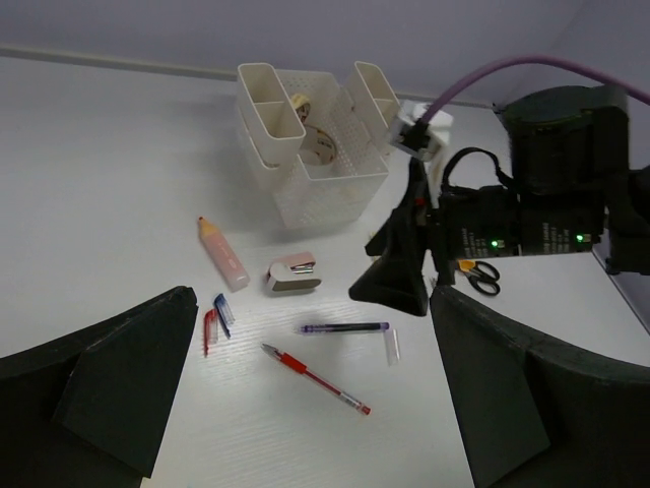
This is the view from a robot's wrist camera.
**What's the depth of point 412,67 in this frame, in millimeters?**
805 mm

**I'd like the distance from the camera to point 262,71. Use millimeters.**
480 mm

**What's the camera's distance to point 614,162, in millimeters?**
245 mm

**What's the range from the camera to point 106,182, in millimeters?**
471 mm

